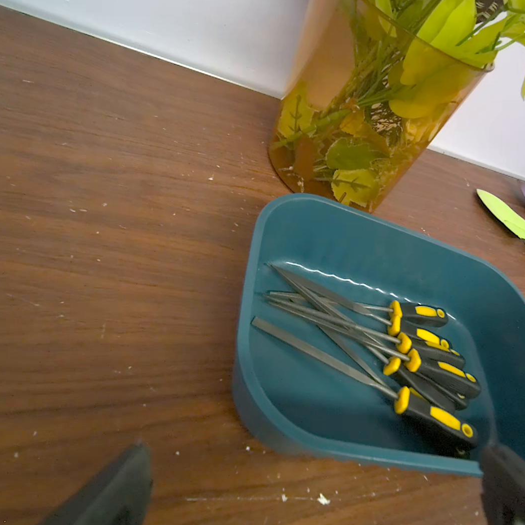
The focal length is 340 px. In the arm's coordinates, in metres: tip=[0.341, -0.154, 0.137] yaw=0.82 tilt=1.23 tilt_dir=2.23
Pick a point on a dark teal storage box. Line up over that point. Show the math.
Dark teal storage box: at (305, 408)
Going straight down, the gripper lands at: (217, 510)
Error right in the image: about 0.049 m
Error up in the image: about 0.055 m
Image right, in the arm's axes = (cos(yaw), sin(yaw)) = (cos(0.82), sin(0.82)) = (0.682, 0.731)
Image up, in the arm's axes = (-sin(yaw), cos(yaw)) = (-0.731, 0.682)
Move = error right * image right + error up * image up = 0.049 * (0.682, 0.731) + 0.055 * (-0.731, 0.682) = (-0.007, 0.073) m
Goal = tip + move = (0.341, -0.154) + (-0.007, 0.073) = (0.334, -0.081) m
Distance to move = sqrt((-0.007)^2 + 0.073^2) = 0.073 m
Lined up before the move (within 0.02 m)? 0.073 >= 0.02, so no
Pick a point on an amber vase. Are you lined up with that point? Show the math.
Amber vase: at (375, 89)
Going straight down, the gripper lands at: (217, 510)
Error right in the image: about 0.056 m
Error up in the image: about 0.257 m
Image right, in the arm's axes = (cos(yaw), sin(yaw)) = (cos(0.82), sin(0.82)) = (0.682, 0.731)
Image up, in the arm's axes = (-sin(yaw), cos(yaw)) = (-0.731, 0.682)
Move = error right * image right + error up * image up = 0.056 * (0.682, 0.731) + 0.257 * (-0.731, 0.682) = (-0.150, 0.216) m
Goal = tip + move = (0.341, -0.154) + (-0.150, 0.216) = (0.191, 0.062) m
Distance to move = sqrt((-0.150)^2 + 0.216^2) = 0.263 m
Lined up (within 0.02 m)? 0.263 >= 0.02, so no
